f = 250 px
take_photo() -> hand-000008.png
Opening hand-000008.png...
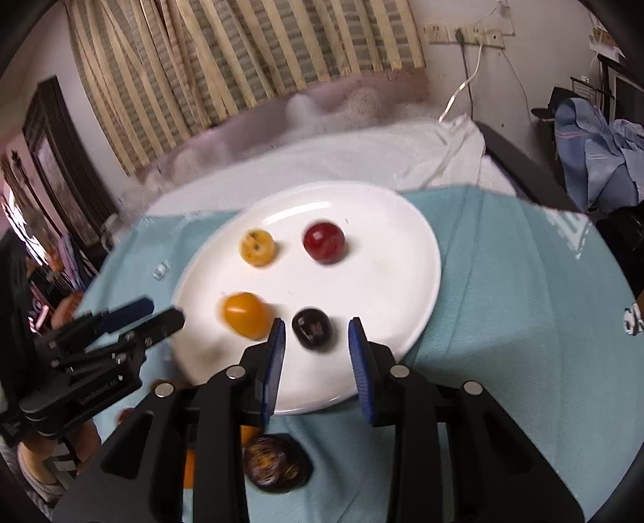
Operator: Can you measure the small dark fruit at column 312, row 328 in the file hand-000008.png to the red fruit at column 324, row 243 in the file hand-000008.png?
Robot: 8.1 cm
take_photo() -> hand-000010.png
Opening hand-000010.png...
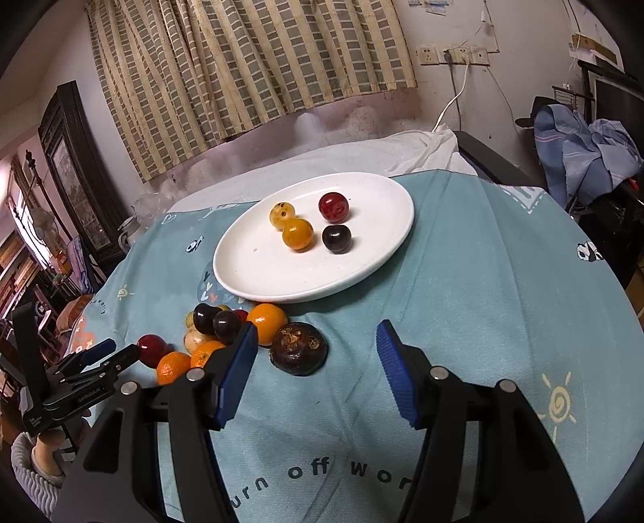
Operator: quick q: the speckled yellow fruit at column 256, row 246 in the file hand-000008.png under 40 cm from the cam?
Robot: yep
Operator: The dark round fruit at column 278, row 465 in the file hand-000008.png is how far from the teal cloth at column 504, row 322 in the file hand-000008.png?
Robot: 17.2 cm
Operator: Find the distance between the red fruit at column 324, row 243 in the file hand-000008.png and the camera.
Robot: 21.7 cm
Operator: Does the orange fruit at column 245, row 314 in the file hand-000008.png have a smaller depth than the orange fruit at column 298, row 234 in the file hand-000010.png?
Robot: yep
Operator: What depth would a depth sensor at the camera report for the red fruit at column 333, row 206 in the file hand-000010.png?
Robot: 30.5 cm
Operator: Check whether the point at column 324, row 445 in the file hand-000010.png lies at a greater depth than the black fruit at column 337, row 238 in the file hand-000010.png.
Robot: nope
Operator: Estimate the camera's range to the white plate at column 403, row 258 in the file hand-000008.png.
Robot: 20.3 cm
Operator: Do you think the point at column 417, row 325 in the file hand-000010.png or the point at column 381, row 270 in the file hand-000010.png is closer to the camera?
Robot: the point at column 417, row 325 in the file hand-000010.png
